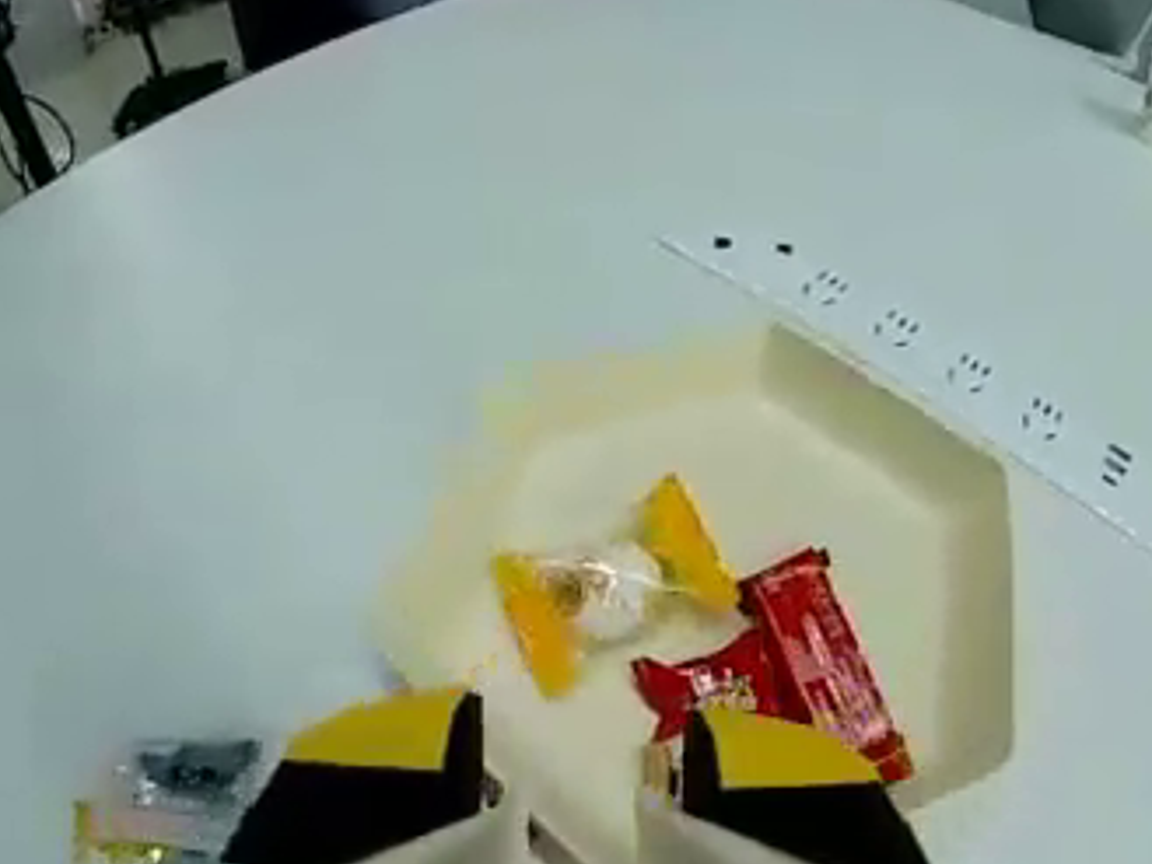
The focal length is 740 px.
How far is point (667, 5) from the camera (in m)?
0.65
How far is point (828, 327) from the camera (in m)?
0.33
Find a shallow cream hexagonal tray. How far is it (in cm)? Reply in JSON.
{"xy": [793, 452], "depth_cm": 27.9}
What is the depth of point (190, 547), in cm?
26.1
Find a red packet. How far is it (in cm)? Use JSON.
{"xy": [793, 603], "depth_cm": 21.9}
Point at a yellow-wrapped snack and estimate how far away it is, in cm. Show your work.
Pixel: (568, 603)
Opposite edges: (512, 632), (712, 539)
Size in the image = sqrt((712 - 512)**2 + (632 - 539)**2) = 221 px
True size ~ 7.1 cm
Distance = focal length * true size / size in the image = 740 * 7.1 / 221 = 23.8 cm
